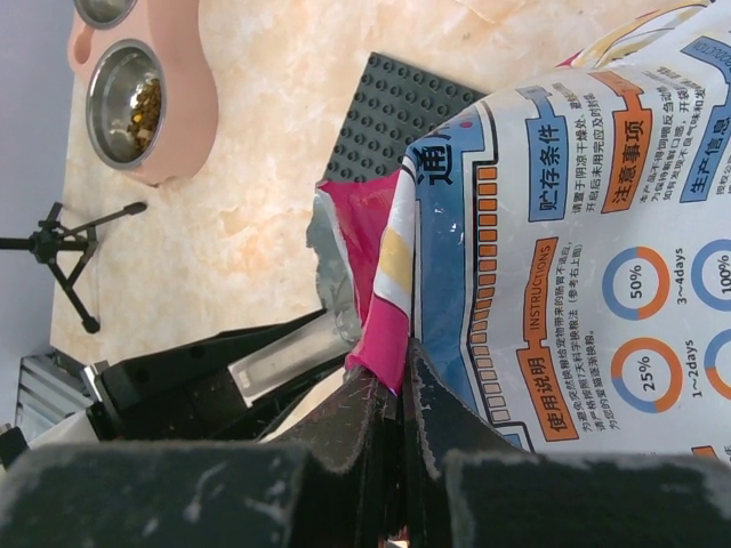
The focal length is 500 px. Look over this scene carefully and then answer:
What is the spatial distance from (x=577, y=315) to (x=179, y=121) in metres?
0.46

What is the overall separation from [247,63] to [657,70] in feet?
1.44

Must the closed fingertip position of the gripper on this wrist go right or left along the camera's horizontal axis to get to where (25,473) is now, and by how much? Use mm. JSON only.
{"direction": "left", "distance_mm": 32}

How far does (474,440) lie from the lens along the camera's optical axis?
7.5cm

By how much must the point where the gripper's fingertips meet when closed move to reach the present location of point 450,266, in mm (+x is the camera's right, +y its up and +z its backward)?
(17, 24, -4)

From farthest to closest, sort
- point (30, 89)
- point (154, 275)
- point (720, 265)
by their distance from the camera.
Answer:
point (30, 89)
point (154, 275)
point (720, 265)

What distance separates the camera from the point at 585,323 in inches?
7.04

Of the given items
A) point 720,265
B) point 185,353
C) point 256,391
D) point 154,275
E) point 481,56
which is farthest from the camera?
point 154,275

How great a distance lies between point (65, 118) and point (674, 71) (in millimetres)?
791

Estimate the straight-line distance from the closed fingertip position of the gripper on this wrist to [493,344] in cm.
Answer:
4.4

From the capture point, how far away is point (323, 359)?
11.42 inches

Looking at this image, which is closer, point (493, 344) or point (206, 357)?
point (493, 344)

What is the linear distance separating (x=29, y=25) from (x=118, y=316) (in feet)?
1.30

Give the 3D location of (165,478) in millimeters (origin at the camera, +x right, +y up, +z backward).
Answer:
(-13, -13, -33)

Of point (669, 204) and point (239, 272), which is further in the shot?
point (239, 272)

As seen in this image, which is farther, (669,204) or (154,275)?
(154,275)

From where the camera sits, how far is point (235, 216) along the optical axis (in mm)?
531

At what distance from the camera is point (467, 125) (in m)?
0.15

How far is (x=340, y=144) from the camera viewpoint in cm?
44.4

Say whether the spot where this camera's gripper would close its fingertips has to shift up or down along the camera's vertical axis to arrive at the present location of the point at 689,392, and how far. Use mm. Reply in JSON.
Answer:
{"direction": "down", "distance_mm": 23}

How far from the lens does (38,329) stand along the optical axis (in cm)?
78.8

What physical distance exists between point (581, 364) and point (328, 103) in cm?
36.1

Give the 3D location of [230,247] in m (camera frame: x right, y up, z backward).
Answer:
(-0.141, 0.028, -0.537)

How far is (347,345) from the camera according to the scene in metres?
0.28

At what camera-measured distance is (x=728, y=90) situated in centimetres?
16.2

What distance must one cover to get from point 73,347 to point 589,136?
74.5cm

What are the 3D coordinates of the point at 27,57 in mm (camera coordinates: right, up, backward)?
(-440, 283, -686)
